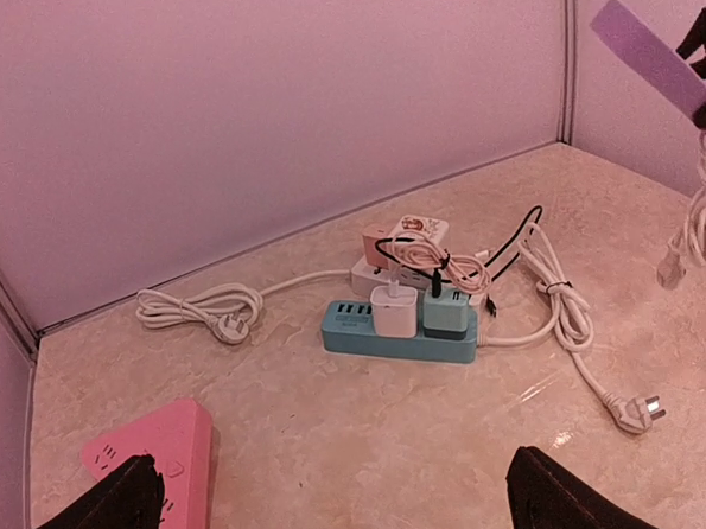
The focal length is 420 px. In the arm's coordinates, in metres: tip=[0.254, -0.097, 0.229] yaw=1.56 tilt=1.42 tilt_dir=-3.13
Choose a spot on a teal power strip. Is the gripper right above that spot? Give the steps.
Teal power strip: pixel (348, 331)
Spot straight below the gripper: below the image
Gap right in the image ≈ -0.005 m
Gap up in the image ≈ 0.260 m
Image right, in the arm's axes = (cos(yaw), sin(yaw)) = (cos(1.56), sin(1.56)) = (0.011, 1.000)
Image up, in the arm's axes = (-sin(yaw), cos(yaw)) = (-1.000, 0.011)
Move = gap right · image right + gap up · image up = -0.005 · (0.011, 1.000) + 0.260 · (-1.000, 0.011) = (-0.260, -0.002) m
New position = tip + move = (0.254, -0.097) + (-0.260, -0.002) = (-0.006, -0.099) m
Length of the move = √((-0.260)² + (-0.002)²) = 0.260 m
Lined up (within 0.02 m)? 0.260 ≥ 0.02, so no
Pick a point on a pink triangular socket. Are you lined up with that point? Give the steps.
Pink triangular socket: pixel (175, 432)
Spot straight below the gripper: below the image
Gap right in the image ≈ -0.155 m
Gap up in the image ≈ 0.139 m
Image right, in the arm's axes = (cos(yaw), sin(yaw)) = (cos(1.56), sin(1.56)) = (0.011, 1.000)
Image up, in the arm's axes = (-sin(yaw), cos(yaw)) = (-1.000, 0.011)
Move = gap right · image right + gap up · image up = -0.155 · (0.011, 1.000) + 0.139 · (-1.000, 0.011) = (-0.141, -0.153) m
New position = tip + move = (0.254, -0.097) + (-0.141, -0.153) = (0.113, -0.250) m
Length of the move = √((-0.141)² + (-0.153)²) = 0.208 m
Lined up (within 0.02 m)? 0.208 ≥ 0.02, so no
